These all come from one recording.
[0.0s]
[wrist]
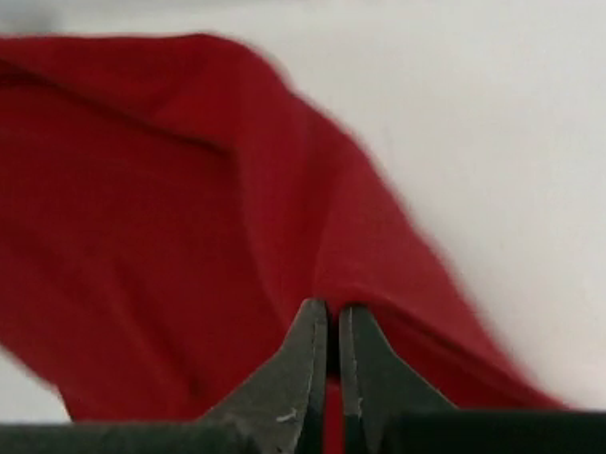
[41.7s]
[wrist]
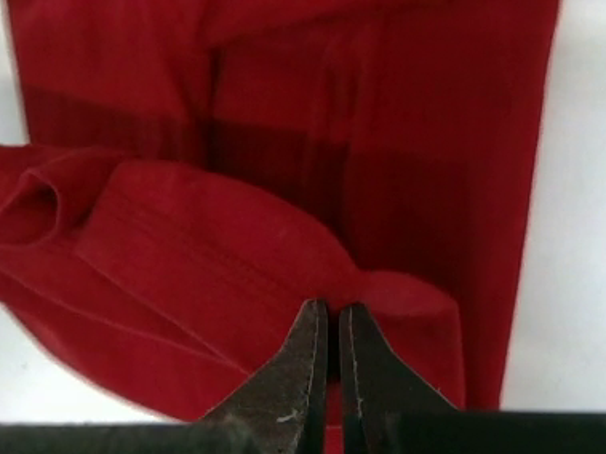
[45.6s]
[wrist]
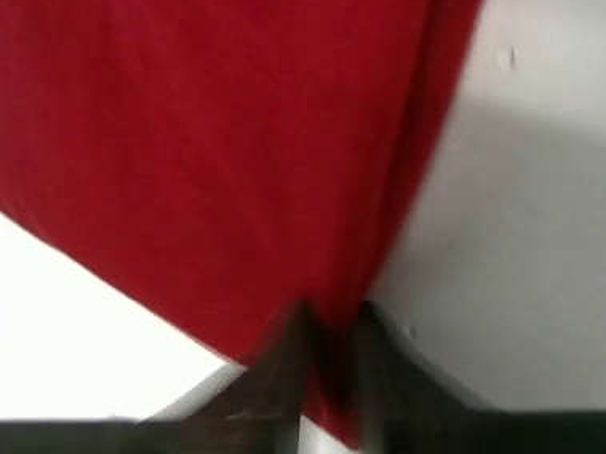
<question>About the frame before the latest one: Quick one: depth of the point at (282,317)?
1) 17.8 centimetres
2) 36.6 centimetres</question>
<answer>1)</answer>
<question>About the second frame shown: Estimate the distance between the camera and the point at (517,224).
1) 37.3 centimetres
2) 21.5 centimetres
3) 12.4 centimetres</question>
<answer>2)</answer>
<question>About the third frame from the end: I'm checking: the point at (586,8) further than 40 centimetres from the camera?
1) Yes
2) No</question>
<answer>1)</answer>
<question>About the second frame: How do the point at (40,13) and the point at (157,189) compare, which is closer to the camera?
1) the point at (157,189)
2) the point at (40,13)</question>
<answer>1)</answer>
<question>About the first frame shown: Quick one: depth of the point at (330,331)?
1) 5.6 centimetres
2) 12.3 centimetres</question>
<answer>2)</answer>
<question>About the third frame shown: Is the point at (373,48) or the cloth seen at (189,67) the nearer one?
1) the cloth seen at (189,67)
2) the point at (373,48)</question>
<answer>2)</answer>
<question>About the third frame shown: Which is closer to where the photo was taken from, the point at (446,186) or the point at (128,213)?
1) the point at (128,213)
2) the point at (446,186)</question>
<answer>2)</answer>
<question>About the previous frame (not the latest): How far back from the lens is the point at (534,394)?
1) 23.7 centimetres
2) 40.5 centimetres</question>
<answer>1)</answer>
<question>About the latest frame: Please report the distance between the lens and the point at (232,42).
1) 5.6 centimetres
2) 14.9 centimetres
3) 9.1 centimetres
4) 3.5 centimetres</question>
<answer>2)</answer>
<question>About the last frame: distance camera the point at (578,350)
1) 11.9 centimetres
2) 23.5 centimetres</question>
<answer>1)</answer>
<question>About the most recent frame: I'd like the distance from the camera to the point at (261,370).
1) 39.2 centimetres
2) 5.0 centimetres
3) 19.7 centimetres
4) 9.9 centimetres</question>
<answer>4)</answer>
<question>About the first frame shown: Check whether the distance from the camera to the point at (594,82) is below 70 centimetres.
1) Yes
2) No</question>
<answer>1)</answer>
